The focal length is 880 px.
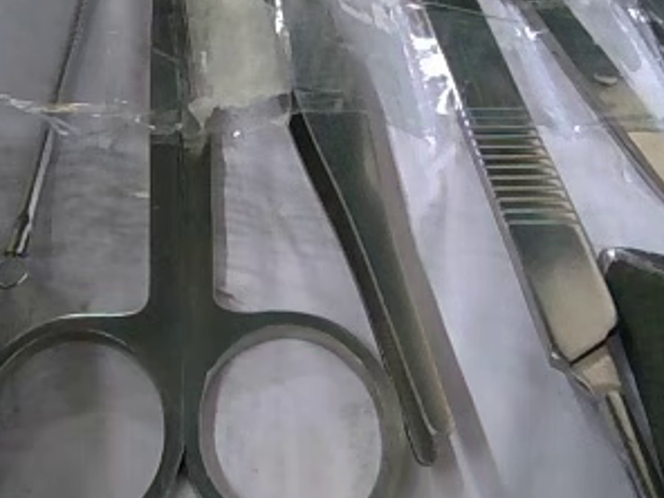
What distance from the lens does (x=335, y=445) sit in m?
0.091

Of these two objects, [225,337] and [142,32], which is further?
[142,32]

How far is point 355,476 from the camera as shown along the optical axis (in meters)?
0.089

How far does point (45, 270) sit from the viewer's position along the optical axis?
100 millimetres

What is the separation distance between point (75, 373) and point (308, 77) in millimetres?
55

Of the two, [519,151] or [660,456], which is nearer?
[660,456]

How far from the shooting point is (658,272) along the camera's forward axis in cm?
9.7

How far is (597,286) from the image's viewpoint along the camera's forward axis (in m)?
0.107

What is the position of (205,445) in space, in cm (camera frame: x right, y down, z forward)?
(-1.3, 2.0, 8.9)

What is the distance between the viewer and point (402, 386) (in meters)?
0.095

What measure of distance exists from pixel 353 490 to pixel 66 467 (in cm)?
2.9

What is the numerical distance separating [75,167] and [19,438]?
0.037 meters

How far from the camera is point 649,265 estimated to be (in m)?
0.099

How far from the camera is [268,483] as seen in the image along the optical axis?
87 mm

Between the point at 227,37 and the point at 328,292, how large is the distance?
0.150ft

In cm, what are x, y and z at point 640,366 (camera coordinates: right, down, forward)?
(3.3, 1.2, 9.9)

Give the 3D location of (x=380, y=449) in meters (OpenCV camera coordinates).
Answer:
(0.005, 0.020, 0.091)

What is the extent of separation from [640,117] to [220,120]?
0.060 meters

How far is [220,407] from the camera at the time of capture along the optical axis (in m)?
0.092

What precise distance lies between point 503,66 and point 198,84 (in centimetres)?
4.6

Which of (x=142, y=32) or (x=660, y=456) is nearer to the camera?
(x=660, y=456)
